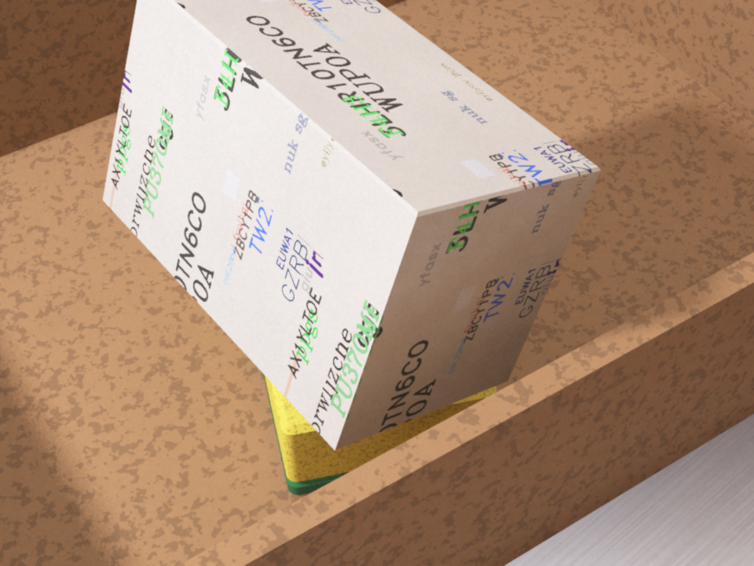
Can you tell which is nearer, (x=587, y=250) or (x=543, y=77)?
(x=587, y=250)

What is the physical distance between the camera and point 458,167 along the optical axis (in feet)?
0.989

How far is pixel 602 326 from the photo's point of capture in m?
0.422

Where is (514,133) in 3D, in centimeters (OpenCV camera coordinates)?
(3.6, -3.9, 32.5)

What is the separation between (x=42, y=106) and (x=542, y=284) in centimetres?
23.5

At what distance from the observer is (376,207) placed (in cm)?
28.9

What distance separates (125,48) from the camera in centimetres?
48.7

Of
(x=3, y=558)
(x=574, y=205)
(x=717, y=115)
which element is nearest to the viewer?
(x=574, y=205)

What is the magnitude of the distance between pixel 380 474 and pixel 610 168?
221mm

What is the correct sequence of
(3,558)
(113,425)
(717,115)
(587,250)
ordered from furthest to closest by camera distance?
(717,115), (587,250), (113,425), (3,558)

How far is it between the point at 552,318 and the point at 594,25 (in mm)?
174

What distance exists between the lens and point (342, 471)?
372 mm

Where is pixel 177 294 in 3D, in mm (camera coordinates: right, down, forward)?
(-70, 4, 435)

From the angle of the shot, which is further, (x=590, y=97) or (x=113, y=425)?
(x=590, y=97)

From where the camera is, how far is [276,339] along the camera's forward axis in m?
0.330

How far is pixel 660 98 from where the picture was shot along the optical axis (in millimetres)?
506

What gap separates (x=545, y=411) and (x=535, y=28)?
26.7cm

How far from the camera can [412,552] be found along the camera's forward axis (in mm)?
324

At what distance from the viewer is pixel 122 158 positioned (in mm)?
368

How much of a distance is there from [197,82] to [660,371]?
14.8 cm

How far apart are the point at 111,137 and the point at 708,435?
0.257 m

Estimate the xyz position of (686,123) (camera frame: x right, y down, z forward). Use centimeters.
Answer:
(12.4, -6.4, 49.5)
